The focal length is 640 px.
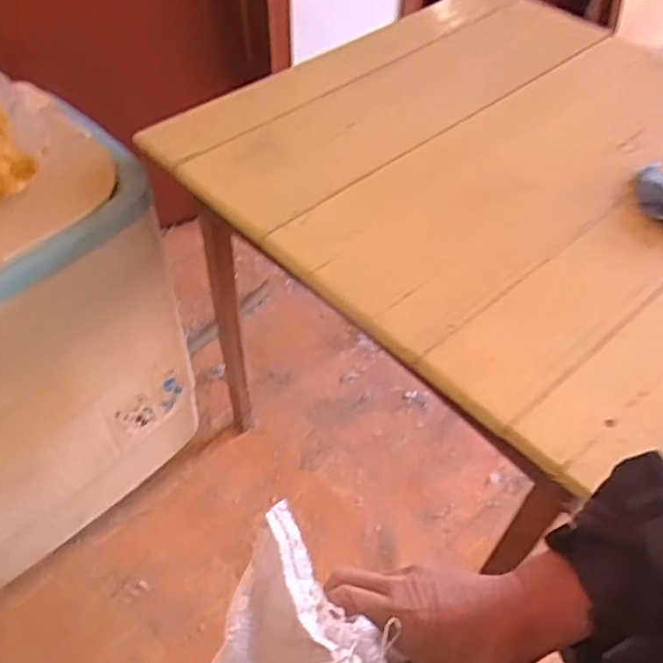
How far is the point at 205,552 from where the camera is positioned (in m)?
1.416

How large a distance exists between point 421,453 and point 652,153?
842 mm

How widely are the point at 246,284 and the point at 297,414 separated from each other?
0.417m

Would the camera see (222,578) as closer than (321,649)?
No

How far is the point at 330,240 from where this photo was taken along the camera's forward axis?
929 millimetres

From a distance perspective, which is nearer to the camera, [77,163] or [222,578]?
[77,163]

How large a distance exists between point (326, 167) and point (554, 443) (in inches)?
26.91

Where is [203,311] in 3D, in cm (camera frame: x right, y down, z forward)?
(-36.7, -5.1, 183.7)

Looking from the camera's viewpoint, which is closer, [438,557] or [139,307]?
[139,307]

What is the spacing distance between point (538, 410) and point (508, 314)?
144 millimetres

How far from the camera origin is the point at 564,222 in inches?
40.59

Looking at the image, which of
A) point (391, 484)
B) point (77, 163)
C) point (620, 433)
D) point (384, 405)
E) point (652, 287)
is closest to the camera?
point (620, 433)

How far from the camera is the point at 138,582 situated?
1.367 metres

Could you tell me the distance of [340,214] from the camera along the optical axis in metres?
0.972

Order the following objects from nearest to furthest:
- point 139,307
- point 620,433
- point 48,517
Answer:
point 620,433
point 139,307
point 48,517

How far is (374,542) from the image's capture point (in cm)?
142.7

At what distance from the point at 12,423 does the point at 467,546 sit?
970 mm

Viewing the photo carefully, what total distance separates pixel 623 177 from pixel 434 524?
841mm

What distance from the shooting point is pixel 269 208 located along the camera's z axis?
1.191 metres

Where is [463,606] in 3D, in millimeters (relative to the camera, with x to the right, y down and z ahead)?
(88, 184, 421)

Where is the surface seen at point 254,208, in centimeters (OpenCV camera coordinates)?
(-14.1, -22.1, 118.6)

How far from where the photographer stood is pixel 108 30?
1711 mm

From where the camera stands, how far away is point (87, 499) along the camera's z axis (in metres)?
1.373
